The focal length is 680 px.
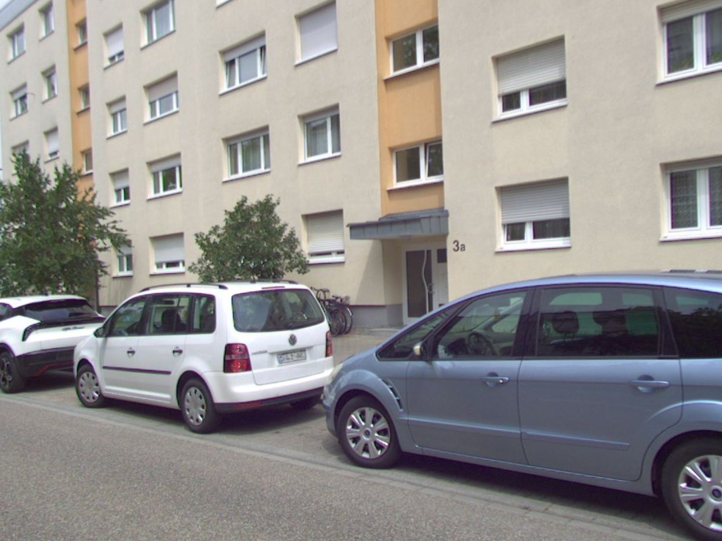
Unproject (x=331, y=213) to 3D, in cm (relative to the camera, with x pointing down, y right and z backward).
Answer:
(-151, -82, -1874)

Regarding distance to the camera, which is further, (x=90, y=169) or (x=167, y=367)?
(x=90, y=169)

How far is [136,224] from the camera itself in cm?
2604

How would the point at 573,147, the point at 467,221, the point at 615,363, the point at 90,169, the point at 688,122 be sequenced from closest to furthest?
the point at 615,363, the point at 688,122, the point at 573,147, the point at 467,221, the point at 90,169

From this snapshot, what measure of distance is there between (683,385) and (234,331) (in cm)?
450

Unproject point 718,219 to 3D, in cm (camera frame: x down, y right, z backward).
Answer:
(-86, 622, -1196)

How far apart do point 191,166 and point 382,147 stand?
343 inches

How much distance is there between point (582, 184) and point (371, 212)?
5691 millimetres

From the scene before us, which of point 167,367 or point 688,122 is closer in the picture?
point 167,367

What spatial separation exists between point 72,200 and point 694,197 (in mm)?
20346

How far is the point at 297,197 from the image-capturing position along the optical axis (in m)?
19.4

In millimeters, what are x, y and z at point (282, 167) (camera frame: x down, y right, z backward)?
(-2916, -2289, -19890)

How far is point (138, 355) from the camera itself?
27.0ft

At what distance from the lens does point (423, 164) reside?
665 inches

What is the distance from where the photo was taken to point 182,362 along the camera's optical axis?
7.56 m

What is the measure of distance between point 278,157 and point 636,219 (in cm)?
1069

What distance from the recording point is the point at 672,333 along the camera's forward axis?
13.8 feet

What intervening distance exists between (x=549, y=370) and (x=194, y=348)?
418cm

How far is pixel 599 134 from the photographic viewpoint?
1321cm

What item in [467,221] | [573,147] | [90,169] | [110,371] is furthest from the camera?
[90,169]

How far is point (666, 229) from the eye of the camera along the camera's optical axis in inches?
491

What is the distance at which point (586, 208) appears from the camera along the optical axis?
13393mm

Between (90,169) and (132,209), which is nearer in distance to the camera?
(132,209)
